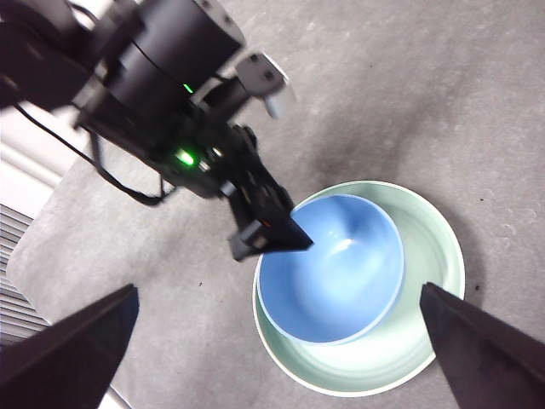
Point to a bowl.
x=332, y=273
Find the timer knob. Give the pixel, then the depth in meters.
I don't see any timer knob in this image.
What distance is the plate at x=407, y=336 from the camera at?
Looks like 0.328 metres.
